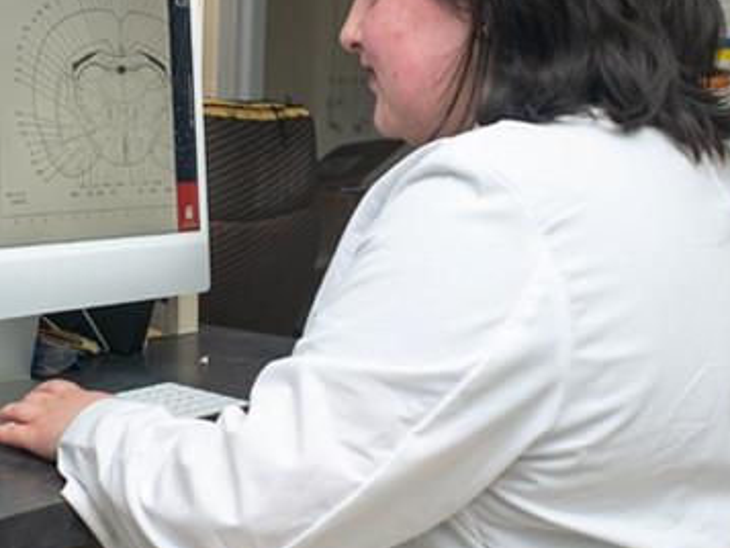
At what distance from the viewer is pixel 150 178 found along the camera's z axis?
143cm

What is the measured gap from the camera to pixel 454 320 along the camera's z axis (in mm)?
867

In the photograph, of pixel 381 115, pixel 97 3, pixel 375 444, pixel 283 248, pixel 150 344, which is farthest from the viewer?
pixel 283 248

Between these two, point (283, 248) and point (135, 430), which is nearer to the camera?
point (135, 430)

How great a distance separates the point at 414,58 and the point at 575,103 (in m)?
0.15

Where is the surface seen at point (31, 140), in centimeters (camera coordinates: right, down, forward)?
(-34, -14, 129)

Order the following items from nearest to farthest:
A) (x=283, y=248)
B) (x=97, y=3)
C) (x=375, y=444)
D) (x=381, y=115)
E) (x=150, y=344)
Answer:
(x=375, y=444) < (x=381, y=115) < (x=97, y=3) < (x=150, y=344) < (x=283, y=248)

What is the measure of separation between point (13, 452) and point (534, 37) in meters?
0.57

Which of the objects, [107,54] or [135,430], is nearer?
[135,430]

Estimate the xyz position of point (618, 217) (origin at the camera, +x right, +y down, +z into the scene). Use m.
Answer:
(0.18, -0.04, 0.93)

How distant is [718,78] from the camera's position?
120 cm

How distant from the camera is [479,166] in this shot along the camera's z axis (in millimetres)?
914

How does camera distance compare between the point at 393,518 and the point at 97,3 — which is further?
the point at 97,3

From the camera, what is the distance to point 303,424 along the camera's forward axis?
881 mm

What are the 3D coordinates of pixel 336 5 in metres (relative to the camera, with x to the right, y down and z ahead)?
(-0.11, -1.09, 5.10)

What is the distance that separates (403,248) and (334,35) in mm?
4313

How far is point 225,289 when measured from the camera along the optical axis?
7.49ft

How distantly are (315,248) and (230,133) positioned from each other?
0.34 m

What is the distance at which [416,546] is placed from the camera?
3.15ft

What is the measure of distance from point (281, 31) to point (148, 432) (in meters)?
4.28

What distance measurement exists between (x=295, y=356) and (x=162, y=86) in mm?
614

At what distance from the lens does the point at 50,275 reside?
1303 millimetres

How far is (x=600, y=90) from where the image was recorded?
1.03 metres
